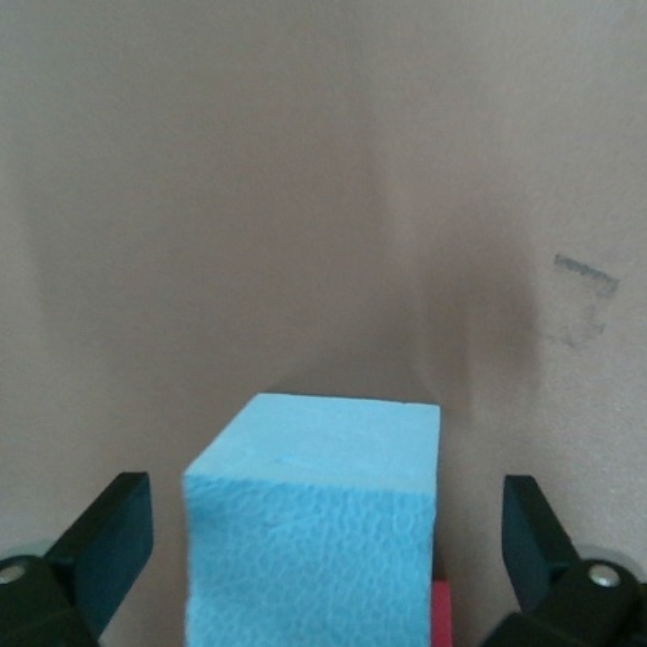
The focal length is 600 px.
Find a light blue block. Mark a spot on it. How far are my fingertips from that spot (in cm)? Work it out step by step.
Where the fingertips would meet: pixel (327, 509), depth ≈ 16.4 cm
Light blue block: pixel (309, 499), depth ≈ 13.4 cm
Forward = object depth − fingertip depth = 13.4 − 16.4 = -3.0 cm
Right of the fingertips ≈ -0.2 cm
Down from the fingertips ≈ -1.4 cm
Straight-line distance = √(forward² + right² + down²) = √((-3.0)² + (-0.2)² + (-1.4)²) = 3.3 cm
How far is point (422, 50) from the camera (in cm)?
17.7
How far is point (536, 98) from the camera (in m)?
0.17
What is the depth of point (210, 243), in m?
0.20
